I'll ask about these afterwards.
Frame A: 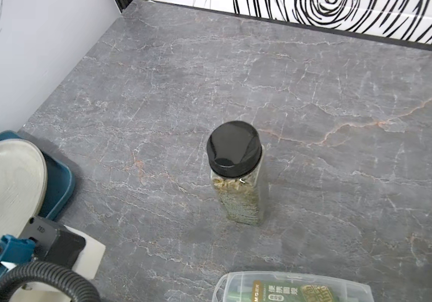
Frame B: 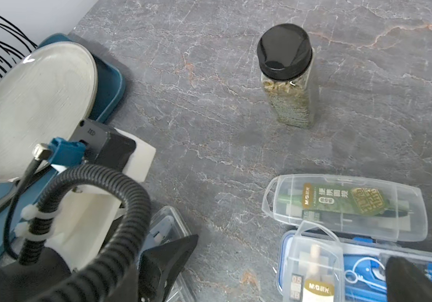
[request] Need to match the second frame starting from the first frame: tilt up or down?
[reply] down
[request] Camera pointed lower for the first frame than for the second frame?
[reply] no
